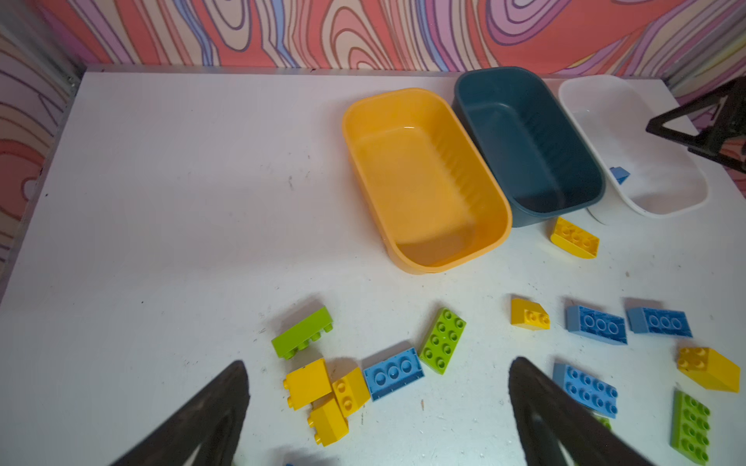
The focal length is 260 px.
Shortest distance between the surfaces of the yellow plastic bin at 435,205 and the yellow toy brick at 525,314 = 7 centimetres
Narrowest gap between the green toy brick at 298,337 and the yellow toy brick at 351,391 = 4 centimetres
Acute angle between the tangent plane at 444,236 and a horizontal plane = 0°
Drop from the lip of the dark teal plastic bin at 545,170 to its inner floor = 6 centimetres
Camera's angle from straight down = 23°
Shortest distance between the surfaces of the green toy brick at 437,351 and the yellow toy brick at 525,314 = 7 centimetres
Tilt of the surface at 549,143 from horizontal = 80°
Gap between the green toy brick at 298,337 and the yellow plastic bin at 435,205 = 9 centimetres
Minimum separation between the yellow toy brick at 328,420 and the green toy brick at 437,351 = 10 centimetres
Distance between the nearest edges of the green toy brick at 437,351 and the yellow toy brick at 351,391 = 7 centimetres
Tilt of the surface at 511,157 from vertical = 89°
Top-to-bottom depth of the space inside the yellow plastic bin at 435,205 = 6 centimetres
